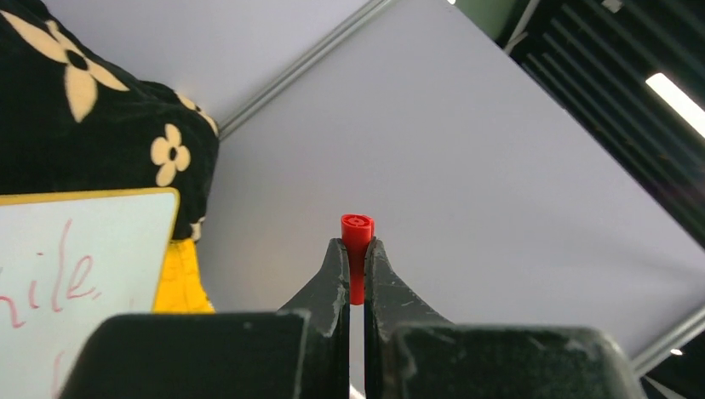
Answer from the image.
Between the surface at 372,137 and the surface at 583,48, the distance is 215.5 centimetres.
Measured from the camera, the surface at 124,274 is 41.8 centimetres away.
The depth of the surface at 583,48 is 231.0 centimetres.
